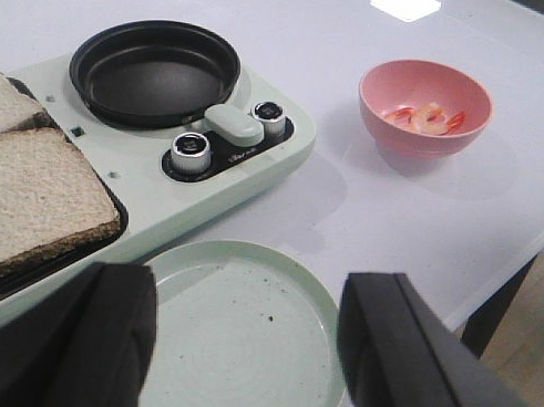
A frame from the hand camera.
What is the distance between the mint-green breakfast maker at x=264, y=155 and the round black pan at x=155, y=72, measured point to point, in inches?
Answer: 6.7 in or so.
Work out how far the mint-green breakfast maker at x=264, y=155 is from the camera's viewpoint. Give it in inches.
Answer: The depth is 19.0 in.
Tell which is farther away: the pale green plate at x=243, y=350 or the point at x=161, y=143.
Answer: It would be the point at x=161, y=143.
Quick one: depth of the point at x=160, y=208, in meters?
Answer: 0.431 m from the camera.
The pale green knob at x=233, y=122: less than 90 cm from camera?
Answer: yes
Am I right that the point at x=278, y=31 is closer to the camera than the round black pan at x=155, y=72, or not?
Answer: no
